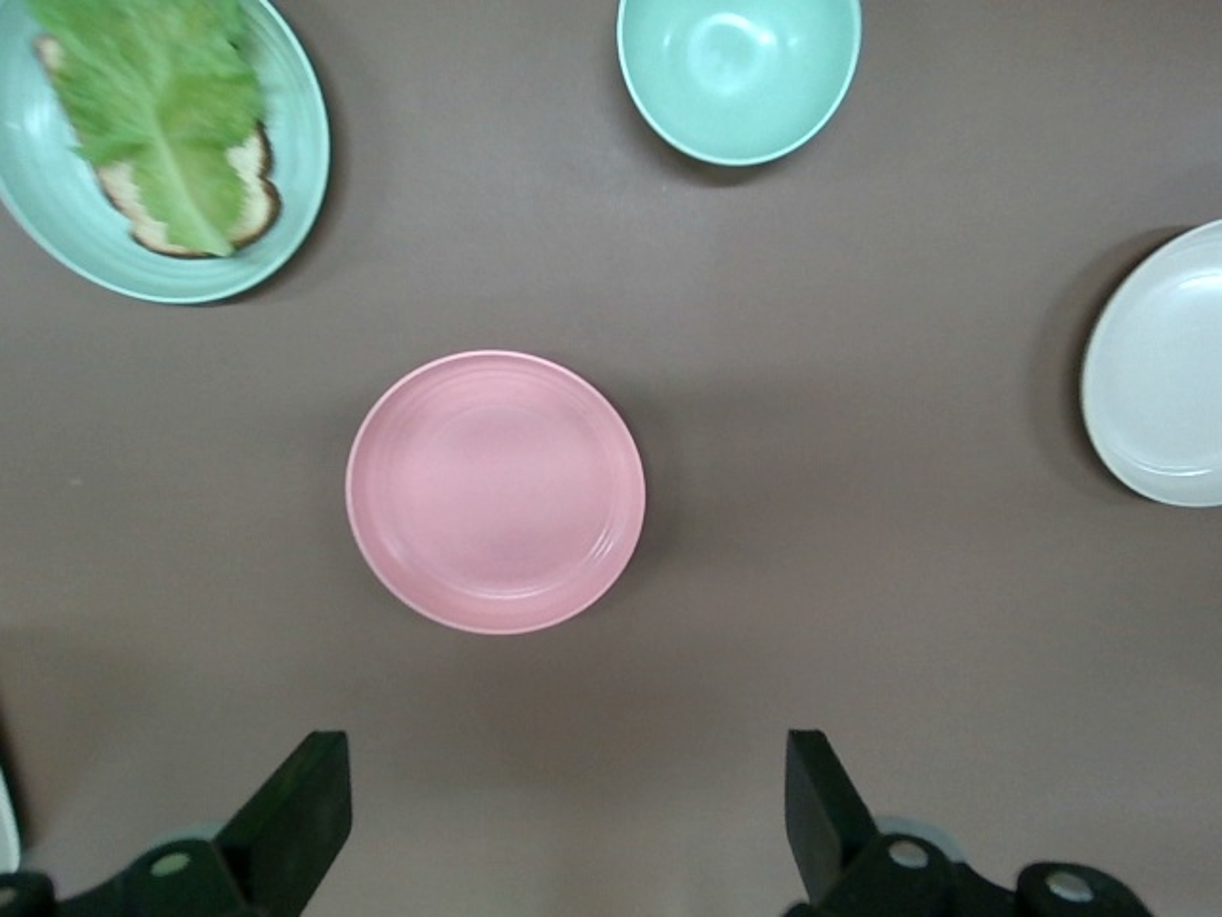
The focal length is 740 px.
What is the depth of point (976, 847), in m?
0.615
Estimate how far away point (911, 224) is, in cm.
48.3
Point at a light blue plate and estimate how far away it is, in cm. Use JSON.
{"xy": [736, 81], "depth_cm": 44.5}
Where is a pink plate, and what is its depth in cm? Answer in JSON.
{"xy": [499, 478], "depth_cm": 51.5}
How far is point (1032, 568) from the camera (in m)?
0.550
